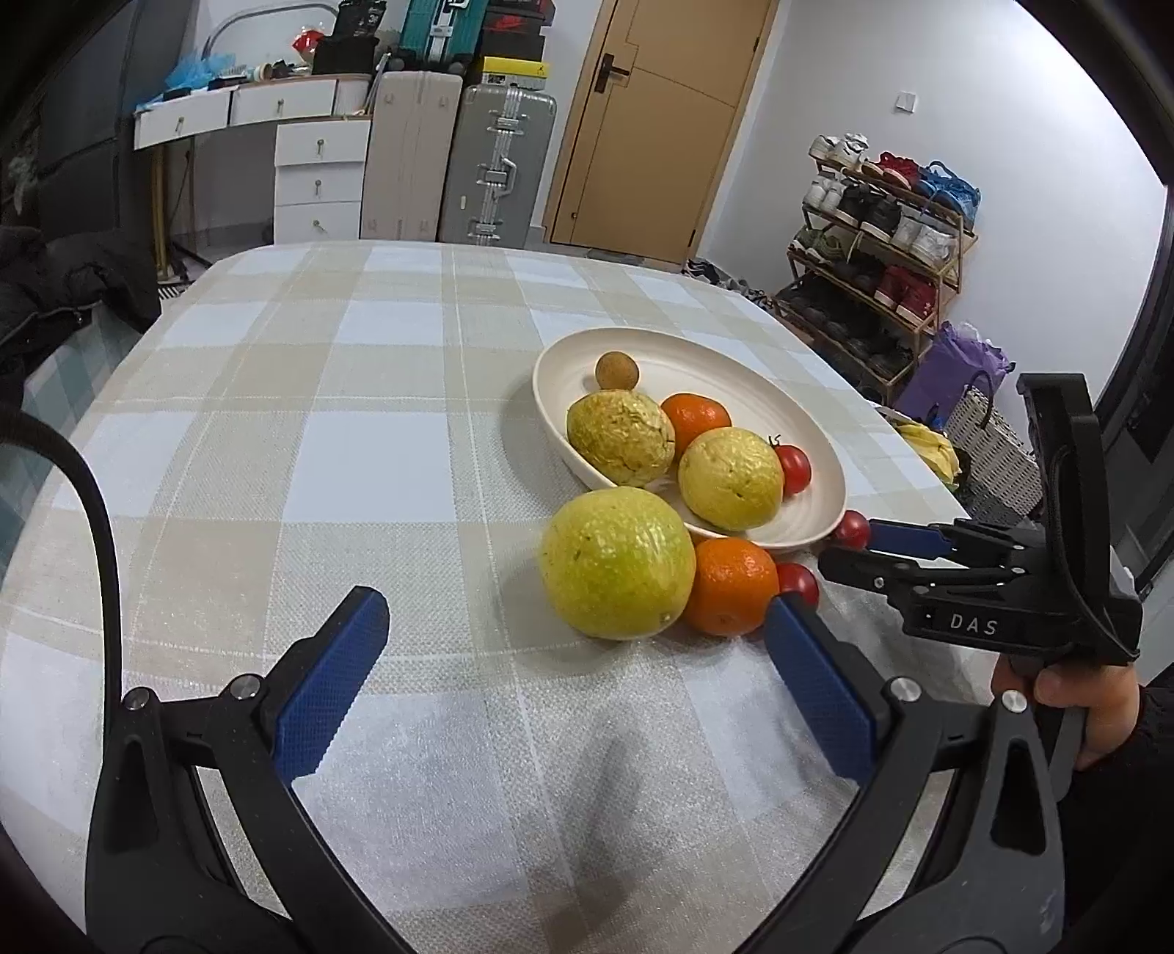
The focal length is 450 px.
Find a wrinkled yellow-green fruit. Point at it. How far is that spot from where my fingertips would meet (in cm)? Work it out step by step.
Where the fingertips would meet: pixel (575, 577), depth ~ 13.1 cm
Wrinkled yellow-green fruit: pixel (617, 564), depth ~ 15.6 cm
Ahead = object depth - fingertip depth = 15.6 - 13.1 = 2.5 cm
Right of the fingertips ~ 1.5 cm
Down from the fingertips ~ 0.2 cm
Distance = sqrt(ahead**2 + right**2 + down**2) = sqrt(2.5**2 + 1.5**2 + 0.2**2) = 2.9 cm
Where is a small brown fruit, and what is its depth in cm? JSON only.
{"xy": [617, 372], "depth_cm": 32.3}
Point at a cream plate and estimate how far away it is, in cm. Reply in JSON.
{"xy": [674, 365], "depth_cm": 38.9}
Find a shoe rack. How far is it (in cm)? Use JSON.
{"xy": [800, 260], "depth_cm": 202.1}
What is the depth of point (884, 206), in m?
1.558
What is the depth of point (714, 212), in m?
3.247
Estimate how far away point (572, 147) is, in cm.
258.9
